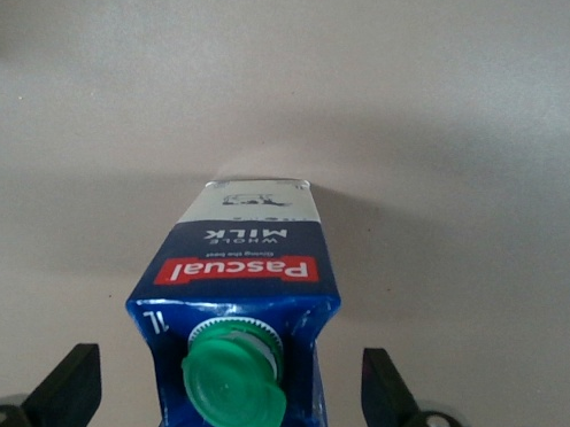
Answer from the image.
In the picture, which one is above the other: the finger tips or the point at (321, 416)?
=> The finger tips appear above the point at (321, 416) in the picture.
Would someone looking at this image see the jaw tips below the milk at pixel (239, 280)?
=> Yes.
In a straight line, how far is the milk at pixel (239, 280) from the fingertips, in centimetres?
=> Estimated at 3.6 cm.
